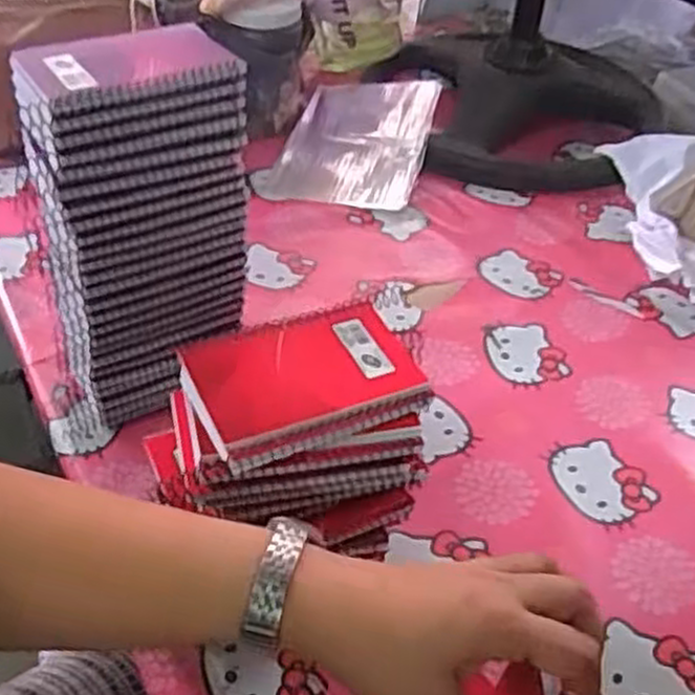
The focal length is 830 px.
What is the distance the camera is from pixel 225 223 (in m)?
0.612

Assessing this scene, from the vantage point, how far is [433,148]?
1.037 meters

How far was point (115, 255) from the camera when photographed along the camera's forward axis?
22.60 inches

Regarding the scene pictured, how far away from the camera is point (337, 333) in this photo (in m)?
0.521

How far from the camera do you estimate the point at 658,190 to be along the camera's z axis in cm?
97.6

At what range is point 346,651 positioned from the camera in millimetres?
346

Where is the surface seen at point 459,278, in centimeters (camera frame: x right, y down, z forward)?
(11.4, -7.0, 86.6)

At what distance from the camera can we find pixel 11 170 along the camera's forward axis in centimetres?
94.4

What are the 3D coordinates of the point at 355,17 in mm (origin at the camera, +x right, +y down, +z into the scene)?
(9, -459, 1174)

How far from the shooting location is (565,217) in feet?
3.205

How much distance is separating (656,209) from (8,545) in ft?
2.723

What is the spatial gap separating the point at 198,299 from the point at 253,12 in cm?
48.5

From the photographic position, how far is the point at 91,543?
360mm

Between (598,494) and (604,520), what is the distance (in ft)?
0.077

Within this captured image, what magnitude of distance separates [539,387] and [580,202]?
0.332 m

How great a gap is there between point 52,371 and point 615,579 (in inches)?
19.21

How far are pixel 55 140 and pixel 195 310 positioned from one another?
0.184 metres

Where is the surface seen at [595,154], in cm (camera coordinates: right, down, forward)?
(30.5, -23.6, 104.8)
